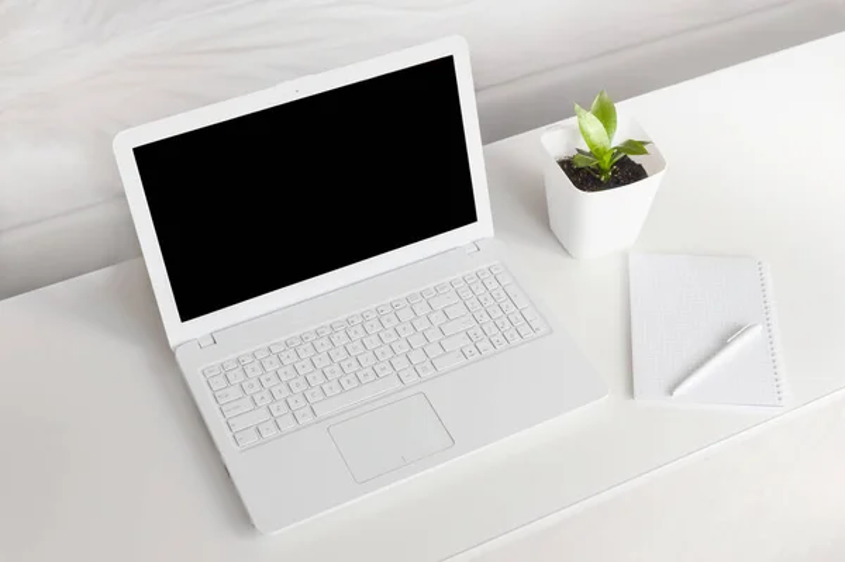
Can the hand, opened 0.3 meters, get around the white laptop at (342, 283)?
No.
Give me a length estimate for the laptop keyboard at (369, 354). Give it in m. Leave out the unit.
0.33
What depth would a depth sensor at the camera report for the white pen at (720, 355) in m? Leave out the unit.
1.56
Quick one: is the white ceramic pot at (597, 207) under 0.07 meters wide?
No.
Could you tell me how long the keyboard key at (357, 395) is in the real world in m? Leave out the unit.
0.09
